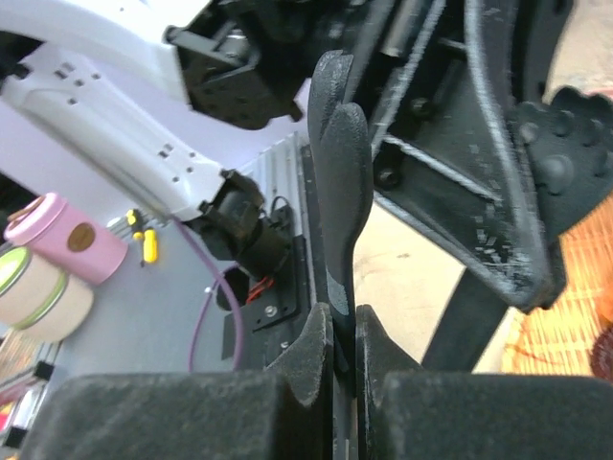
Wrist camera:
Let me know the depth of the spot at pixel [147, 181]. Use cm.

It's 44.1 centimeters away.

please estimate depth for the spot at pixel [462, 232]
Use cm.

14.0 centimeters, roughly.

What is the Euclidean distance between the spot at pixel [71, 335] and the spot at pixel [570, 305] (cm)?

That's roughly 78.1 centimeters.

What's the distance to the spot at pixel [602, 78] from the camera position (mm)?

The camera is 446 millimeters from the spot at pixel [602, 78].

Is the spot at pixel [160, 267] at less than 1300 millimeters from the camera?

yes

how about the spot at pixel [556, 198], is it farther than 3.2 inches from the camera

yes

